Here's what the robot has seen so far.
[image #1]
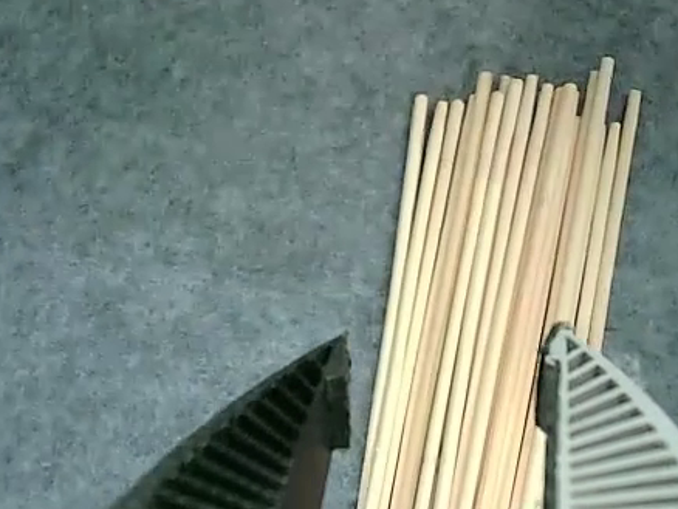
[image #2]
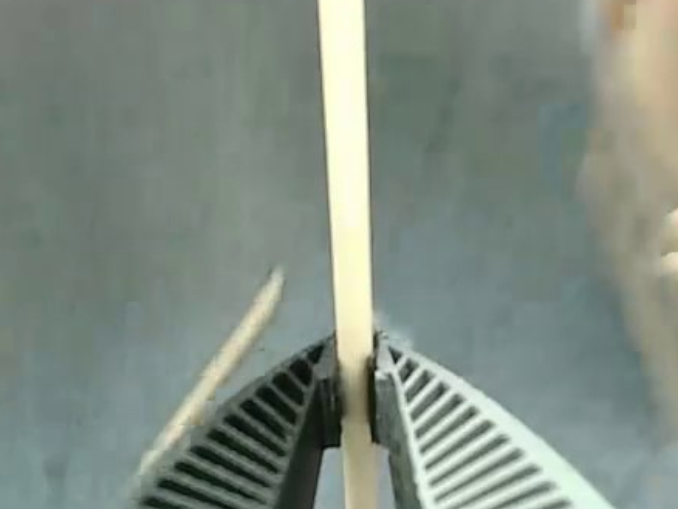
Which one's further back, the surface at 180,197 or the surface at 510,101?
The surface at 180,197.

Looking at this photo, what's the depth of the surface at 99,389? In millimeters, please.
361 mm.

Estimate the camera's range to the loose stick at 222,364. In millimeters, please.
341 mm.

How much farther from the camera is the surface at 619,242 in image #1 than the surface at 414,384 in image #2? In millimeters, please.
152 mm.

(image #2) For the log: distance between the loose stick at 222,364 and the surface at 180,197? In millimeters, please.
87 mm.

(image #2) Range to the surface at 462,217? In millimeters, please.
311 mm.

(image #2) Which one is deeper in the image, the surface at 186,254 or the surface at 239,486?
The surface at 186,254.

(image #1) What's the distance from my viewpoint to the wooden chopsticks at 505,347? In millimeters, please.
266 mm.

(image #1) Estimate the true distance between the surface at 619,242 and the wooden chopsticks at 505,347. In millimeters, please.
62 mm.

